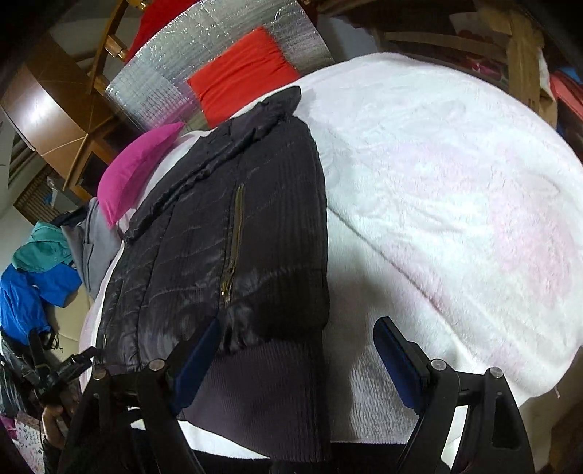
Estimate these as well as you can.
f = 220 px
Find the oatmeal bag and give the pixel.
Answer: oatmeal bag not found
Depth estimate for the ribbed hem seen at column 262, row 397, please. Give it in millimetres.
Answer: 109 mm
